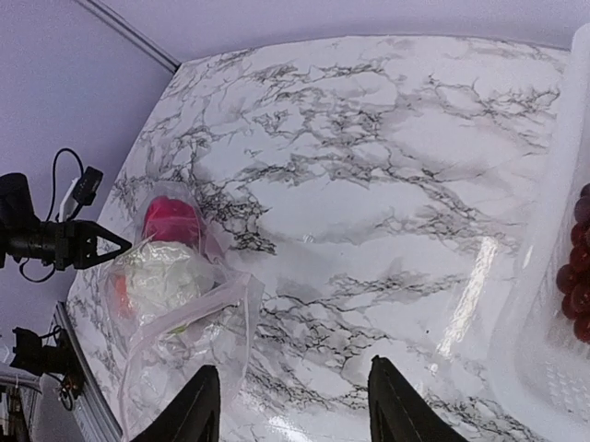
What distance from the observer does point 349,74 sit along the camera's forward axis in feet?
1.235

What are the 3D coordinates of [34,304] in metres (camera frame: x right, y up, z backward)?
(-0.687, -0.233, -0.653)

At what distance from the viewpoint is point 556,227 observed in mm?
192

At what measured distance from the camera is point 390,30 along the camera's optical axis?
371 mm

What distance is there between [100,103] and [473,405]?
35.66 inches

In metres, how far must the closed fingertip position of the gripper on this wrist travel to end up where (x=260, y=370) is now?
0.235

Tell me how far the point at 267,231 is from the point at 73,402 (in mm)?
596

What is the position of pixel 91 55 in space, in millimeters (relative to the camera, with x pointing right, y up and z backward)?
(-492, 410, -622)

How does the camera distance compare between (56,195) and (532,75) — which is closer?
(532,75)

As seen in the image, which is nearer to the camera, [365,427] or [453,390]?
[453,390]

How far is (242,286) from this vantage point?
0.350 meters

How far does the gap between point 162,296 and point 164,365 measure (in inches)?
5.14

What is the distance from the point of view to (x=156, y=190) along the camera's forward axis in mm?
546

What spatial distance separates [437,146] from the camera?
278 millimetres

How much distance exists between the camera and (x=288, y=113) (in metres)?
0.414

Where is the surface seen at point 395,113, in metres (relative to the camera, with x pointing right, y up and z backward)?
(0.117, 0.113, -0.318)

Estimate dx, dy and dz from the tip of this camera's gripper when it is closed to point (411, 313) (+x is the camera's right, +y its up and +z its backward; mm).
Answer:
(102, -27, -149)

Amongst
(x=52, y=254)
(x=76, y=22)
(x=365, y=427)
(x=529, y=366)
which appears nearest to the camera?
(x=529, y=366)

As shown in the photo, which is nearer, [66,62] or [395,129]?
[395,129]

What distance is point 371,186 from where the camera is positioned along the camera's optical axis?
1.005 ft

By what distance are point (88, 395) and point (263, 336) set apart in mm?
459

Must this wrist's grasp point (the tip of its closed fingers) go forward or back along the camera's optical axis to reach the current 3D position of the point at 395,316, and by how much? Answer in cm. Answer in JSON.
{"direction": "forward", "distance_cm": 15.6}

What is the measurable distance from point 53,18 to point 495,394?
1006mm

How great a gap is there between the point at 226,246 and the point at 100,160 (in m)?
0.560

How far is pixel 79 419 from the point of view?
0.474m

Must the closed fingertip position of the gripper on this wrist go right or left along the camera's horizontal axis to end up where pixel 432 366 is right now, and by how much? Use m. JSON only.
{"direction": "right", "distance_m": 0.115}

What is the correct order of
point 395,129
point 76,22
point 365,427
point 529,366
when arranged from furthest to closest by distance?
1. point 76,22
2. point 395,129
3. point 365,427
4. point 529,366
